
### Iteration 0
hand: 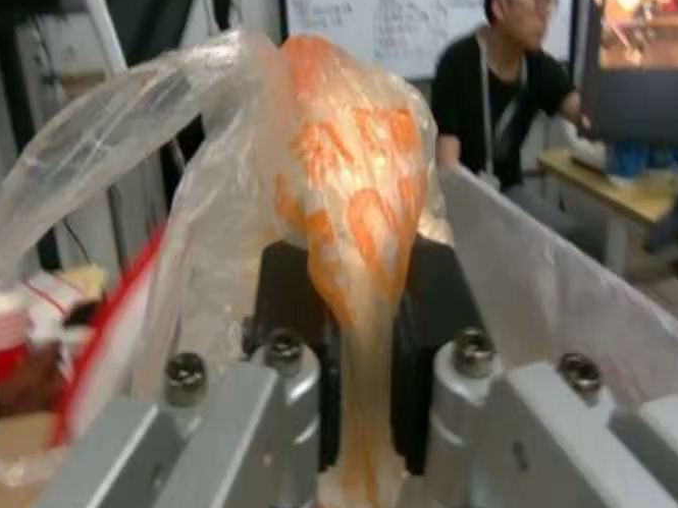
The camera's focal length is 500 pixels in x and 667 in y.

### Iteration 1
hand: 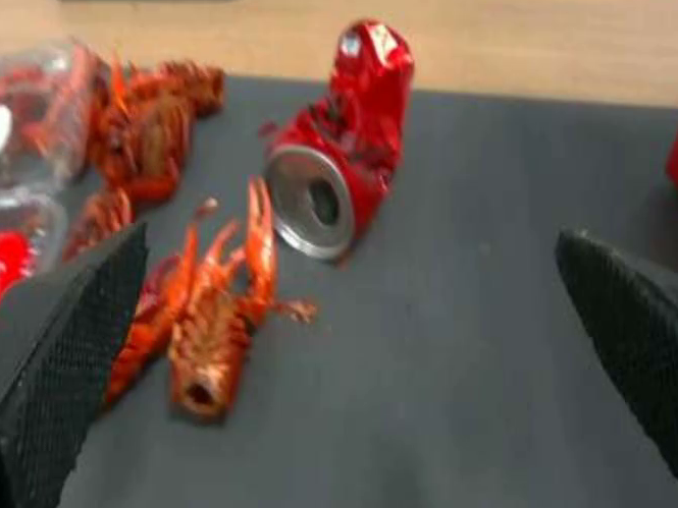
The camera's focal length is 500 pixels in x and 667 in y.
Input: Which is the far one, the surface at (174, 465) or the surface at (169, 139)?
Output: the surface at (169, 139)
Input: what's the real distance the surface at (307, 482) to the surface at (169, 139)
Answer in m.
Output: about 0.202m
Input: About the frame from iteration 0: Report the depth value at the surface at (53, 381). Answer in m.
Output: about 0.975m
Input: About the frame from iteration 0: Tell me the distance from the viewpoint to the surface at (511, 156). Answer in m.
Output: about 1.829m
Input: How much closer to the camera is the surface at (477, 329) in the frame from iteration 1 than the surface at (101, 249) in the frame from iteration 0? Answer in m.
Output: 1.380m
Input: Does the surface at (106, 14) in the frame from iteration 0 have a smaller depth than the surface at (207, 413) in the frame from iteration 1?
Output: no
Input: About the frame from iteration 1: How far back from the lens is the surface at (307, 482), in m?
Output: about 0.202m
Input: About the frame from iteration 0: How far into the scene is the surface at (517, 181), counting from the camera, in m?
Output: about 1.878m
